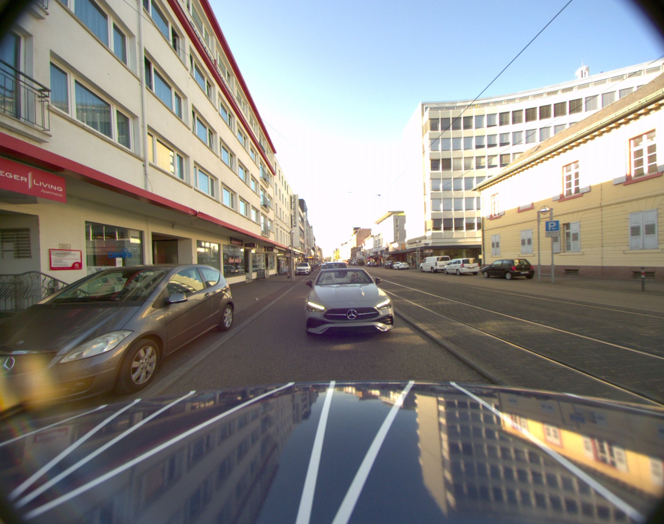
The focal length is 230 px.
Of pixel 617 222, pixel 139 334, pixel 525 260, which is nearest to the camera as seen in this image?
pixel 139 334

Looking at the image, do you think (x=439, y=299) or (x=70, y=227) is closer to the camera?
(x=70, y=227)

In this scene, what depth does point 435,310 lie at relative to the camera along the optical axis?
728cm

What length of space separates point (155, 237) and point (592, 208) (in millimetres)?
23914

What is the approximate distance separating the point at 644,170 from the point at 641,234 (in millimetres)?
5506

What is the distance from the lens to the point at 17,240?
514 cm

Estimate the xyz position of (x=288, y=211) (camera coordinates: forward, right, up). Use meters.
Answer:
(40.39, -7.73, 9.12)

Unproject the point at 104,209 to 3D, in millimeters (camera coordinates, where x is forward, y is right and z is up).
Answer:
(6764, -6634, 1583)

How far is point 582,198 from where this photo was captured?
49.4ft

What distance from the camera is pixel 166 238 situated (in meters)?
9.65

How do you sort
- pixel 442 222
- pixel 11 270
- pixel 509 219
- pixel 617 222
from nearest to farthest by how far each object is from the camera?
pixel 11 270 → pixel 617 222 → pixel 509 219 → pixel 442 222

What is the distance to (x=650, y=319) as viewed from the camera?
18.6 ft

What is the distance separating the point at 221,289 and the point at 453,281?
52.8ft

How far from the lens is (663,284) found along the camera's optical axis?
37.2ft

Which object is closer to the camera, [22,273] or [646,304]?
[22,273]

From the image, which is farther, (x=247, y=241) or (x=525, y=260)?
(x=525, y=260)

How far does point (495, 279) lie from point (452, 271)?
5558mm

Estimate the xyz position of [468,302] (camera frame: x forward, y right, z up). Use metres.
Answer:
(8.30, 4.80, -1.36)

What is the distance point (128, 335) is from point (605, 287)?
1802 centimetres

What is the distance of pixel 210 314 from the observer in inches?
185

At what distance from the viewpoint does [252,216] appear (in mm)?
21217

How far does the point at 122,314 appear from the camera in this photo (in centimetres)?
306

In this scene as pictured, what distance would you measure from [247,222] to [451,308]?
54.8 ft
